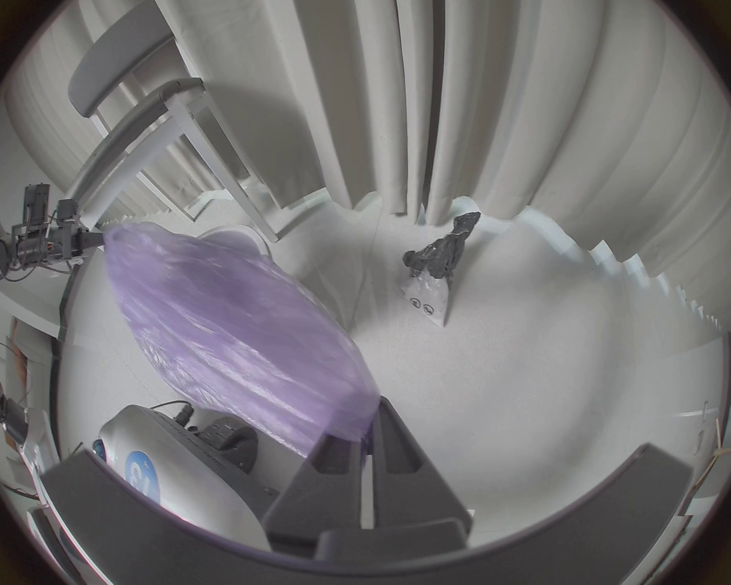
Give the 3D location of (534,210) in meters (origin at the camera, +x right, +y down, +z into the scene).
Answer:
(0.475, -0.229, 0.443)

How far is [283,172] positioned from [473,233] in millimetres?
519

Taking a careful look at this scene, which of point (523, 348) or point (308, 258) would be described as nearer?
point (523, 348)

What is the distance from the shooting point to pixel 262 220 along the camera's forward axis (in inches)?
18.05

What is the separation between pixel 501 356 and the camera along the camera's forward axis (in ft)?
1.147

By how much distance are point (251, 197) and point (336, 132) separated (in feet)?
1.590

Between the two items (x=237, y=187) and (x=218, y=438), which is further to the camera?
(x=237, y=187)

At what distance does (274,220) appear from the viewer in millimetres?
570

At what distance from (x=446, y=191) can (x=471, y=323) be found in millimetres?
275

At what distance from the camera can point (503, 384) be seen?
0.328 meters

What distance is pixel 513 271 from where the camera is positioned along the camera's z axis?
0.412 metres

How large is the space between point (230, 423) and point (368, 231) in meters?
0.519

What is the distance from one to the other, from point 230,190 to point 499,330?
639 millimetres

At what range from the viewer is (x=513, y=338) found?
14.09 inches

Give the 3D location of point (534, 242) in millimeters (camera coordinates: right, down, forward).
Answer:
(449, -130, 432)

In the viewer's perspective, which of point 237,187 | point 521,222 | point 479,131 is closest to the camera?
point 479,131

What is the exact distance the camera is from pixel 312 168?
495 mm

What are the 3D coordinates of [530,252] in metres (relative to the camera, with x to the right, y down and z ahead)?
(0.420, -0.100, 0.424)

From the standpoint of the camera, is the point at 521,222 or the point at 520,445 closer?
the point at 520,445

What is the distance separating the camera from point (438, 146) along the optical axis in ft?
0.944

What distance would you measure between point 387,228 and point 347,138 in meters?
0.231

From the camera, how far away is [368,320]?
0.415 m

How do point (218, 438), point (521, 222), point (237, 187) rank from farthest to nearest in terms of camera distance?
point (521, 222), point (237, 187), point (218, 438)
